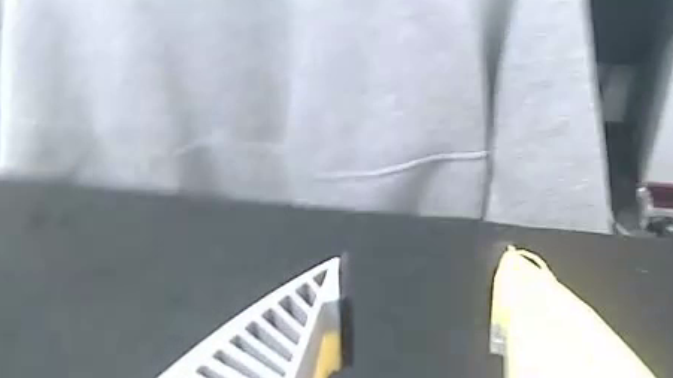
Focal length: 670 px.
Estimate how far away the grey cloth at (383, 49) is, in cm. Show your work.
Real span: about 45.8 cm
Endpoints: (0, 44), (591, 53)
Span in pixels = sqrt((591 - 0)^2 + (53 - 44)^2) = 591 px
Depth = focal length * real span / span in pixels = 670 * 45.8 / 591 = 51.9 cm
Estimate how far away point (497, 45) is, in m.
0.522
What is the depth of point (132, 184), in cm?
56.9
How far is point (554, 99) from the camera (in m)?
0.516
